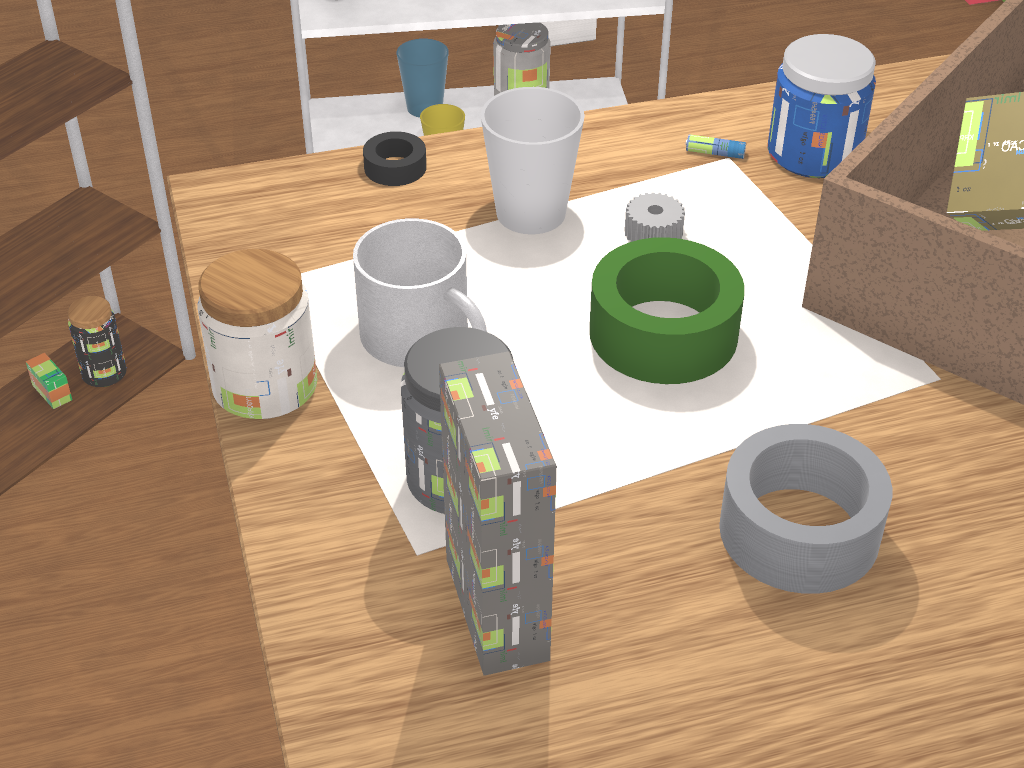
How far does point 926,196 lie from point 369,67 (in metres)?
2.064

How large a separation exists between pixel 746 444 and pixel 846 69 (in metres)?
0.399

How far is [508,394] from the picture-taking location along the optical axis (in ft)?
2.824

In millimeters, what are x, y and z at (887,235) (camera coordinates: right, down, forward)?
(267, -105, 1094)

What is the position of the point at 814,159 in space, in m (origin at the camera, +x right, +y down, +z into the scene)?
(0.253, -0.187, 1.287)

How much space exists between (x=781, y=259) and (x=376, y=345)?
33.6 cm

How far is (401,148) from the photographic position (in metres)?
1.321

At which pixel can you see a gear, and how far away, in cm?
(654, 217), 122.7 cm

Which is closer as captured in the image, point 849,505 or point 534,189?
point 849,505

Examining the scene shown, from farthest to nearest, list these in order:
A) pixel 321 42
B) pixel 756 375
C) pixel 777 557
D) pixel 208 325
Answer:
pixel 321 42
pixel 756 375
pixel 208 325
pixel 777 557

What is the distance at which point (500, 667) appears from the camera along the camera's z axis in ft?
3.050

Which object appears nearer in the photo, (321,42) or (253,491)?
(253,491)

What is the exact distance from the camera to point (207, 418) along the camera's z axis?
7.963 ft

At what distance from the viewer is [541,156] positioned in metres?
1.184

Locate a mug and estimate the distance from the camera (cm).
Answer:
(410, 306), 109.1 cm

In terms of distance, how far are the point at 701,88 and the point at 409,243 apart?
6.853ft

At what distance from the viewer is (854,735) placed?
2.959ft

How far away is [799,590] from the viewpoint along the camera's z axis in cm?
97.8

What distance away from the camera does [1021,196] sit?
3.697 feet
